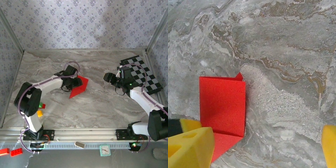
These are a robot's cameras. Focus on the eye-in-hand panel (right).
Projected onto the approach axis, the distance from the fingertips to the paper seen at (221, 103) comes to 16.8 cm.
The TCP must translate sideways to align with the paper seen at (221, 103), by 7.8 cm left.
